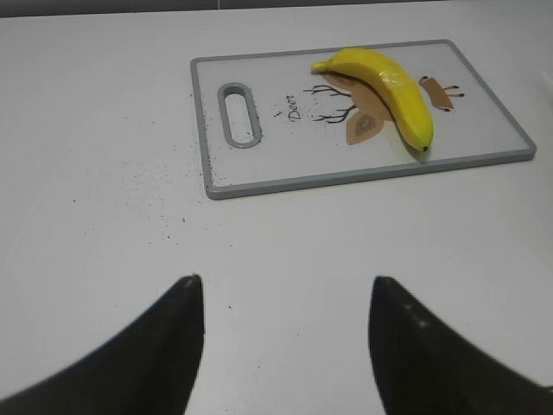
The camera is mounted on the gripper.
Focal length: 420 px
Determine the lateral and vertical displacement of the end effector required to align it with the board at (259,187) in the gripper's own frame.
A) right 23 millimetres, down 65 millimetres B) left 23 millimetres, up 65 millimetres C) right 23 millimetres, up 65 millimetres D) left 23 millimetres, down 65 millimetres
D
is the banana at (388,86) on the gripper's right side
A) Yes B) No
A
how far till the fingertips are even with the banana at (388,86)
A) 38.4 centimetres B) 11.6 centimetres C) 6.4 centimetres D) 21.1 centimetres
A
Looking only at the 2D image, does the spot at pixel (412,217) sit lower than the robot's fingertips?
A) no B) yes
A
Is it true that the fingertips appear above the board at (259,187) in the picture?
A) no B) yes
A
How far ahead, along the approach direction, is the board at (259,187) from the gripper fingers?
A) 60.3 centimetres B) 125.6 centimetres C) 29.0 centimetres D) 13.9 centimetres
C
